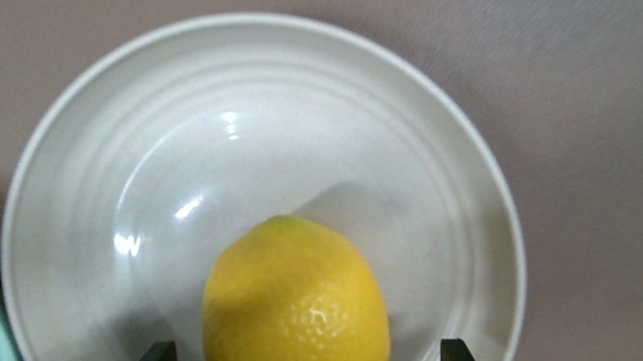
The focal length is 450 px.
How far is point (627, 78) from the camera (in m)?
0.172
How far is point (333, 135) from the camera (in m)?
0.173
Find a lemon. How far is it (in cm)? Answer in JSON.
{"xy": [296, 333], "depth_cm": 12.7}
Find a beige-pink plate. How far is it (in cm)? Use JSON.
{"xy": [257, 135], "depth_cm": 17.5}
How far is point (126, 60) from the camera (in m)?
0.157
